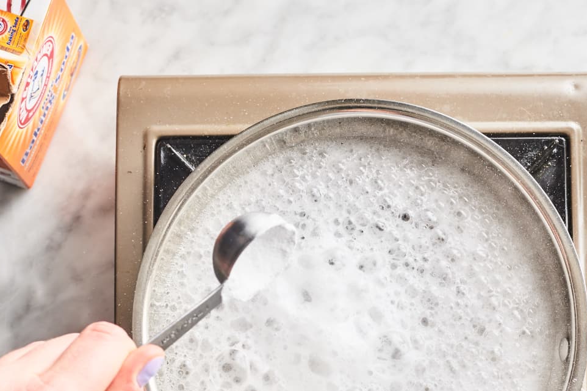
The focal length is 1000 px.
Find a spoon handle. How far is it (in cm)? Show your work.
Pixel: (188, 320)
Edge pixels: (157, 344), (221, 293)
Size in pixels = sqrt((221 - 157)**2 + (344 - 293)**2) = 82 px
Real size ~ 4.2 cm
Distance = focal length * real size / size in pixels = 1000 * 4.2 / 82 = 51.2 cm
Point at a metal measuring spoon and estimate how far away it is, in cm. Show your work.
Pixel: (223, 268)
Edge pixels: (164, 348), (263, 213)
Size in pixels = sqrt((263 - 164)**2 + (348 - 213)**2) = 167 px
Real size ~ 8.7 cm
Distance = focal length * real size / size in pixels = 1000 * 8.7 / 167 = 52.1 cm
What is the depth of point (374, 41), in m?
0.676
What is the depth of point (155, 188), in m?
0.587
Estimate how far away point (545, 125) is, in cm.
59.0
